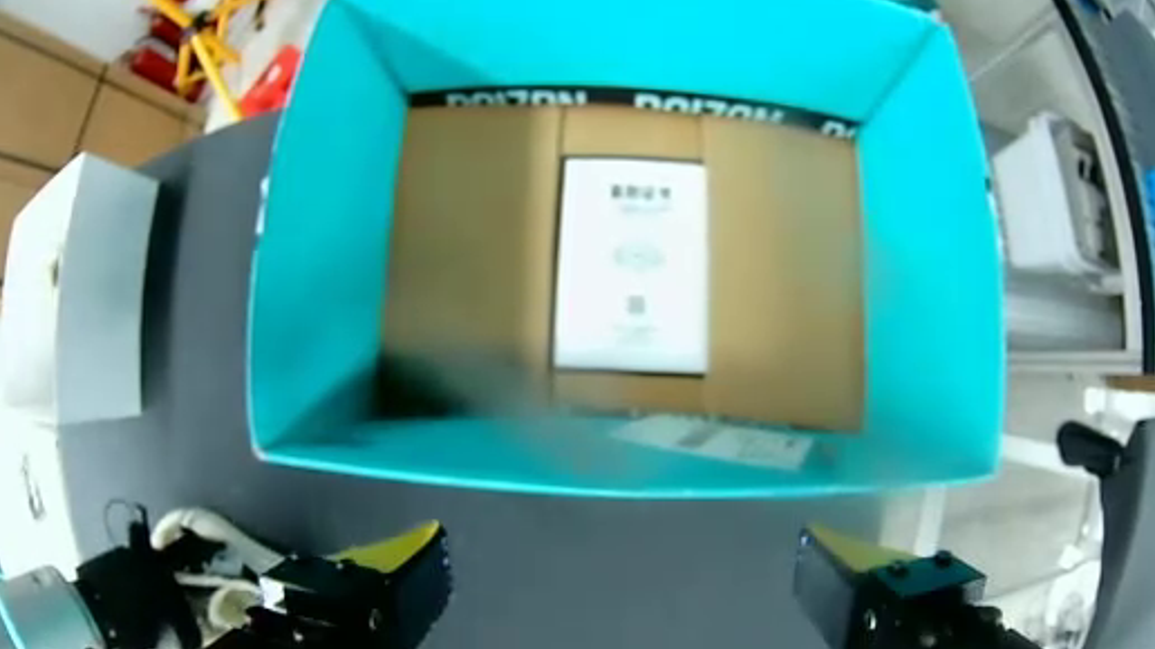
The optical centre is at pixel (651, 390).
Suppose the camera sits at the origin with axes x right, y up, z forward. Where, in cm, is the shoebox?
[0.2, 11.2, 34.7]

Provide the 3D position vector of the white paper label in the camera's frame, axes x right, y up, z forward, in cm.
[0.5, 7.5, 34.7]

